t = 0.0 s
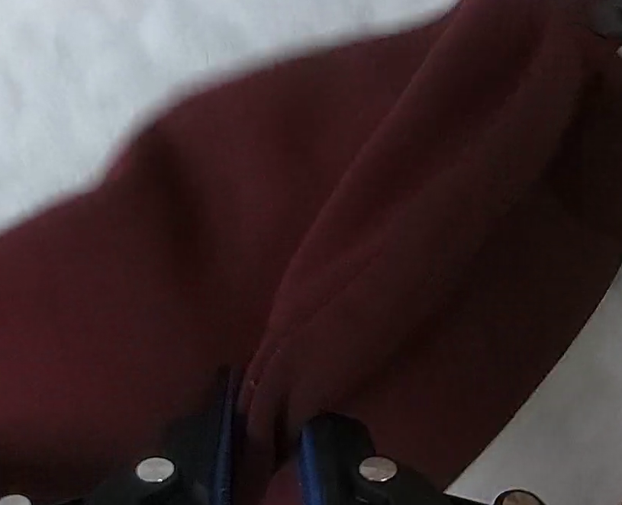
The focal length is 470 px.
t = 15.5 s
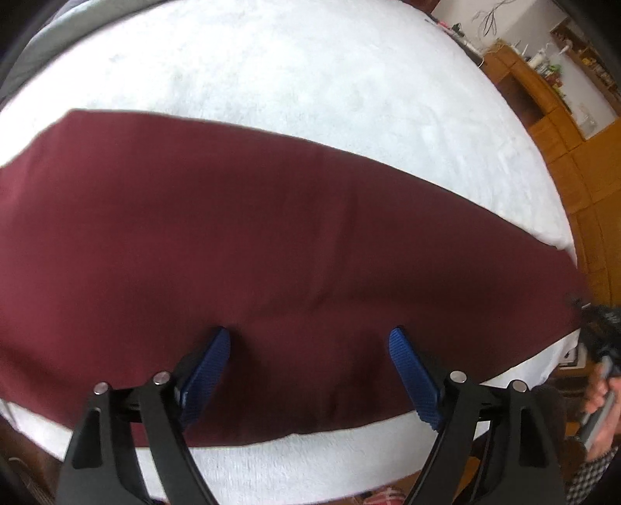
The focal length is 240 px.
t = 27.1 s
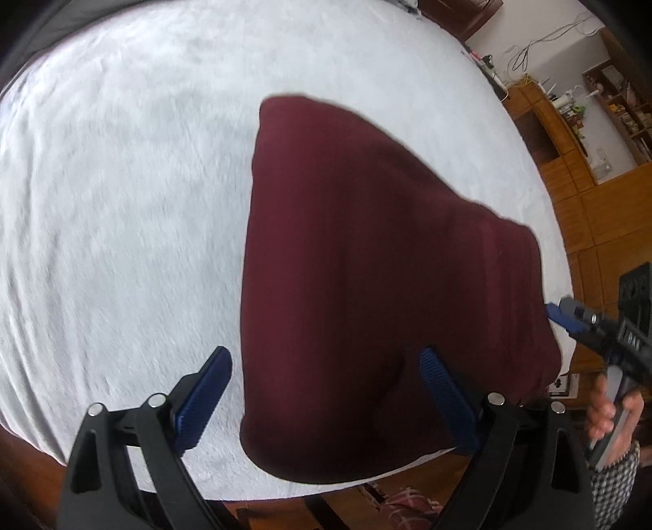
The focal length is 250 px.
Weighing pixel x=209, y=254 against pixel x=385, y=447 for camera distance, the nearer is pixel x=385, y=447.
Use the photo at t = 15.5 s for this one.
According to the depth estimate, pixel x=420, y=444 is six inches from the camera.
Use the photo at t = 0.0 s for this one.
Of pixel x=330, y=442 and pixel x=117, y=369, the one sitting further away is pixel x=117, y=369.
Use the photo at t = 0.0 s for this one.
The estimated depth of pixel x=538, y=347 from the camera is six inches.
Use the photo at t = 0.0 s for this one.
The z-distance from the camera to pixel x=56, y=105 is eight inches.
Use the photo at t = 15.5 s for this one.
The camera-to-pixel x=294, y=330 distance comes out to five inches.
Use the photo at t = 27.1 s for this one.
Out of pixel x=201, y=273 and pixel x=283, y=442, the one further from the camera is pixel x=201, y=273.
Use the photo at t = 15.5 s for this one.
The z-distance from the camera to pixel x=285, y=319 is five inches.
